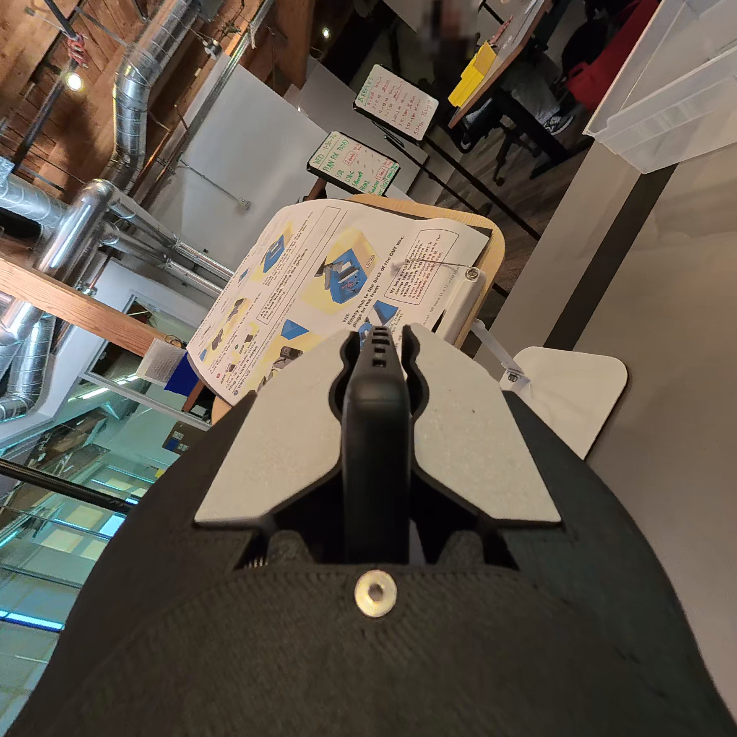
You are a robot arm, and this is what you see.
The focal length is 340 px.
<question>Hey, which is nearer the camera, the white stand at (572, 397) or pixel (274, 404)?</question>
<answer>pixel (274, 404)</answer>
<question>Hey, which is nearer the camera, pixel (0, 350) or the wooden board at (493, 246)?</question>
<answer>wooden board at (493, 246)</answer>
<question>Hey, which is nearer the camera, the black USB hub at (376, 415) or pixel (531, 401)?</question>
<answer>black USB hub at (376, 415)</answer>
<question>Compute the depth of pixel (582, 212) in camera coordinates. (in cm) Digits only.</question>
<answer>49.7</answer>
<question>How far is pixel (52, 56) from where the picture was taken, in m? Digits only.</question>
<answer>2.543</answer>
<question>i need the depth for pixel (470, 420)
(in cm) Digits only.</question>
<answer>8.3</answer>
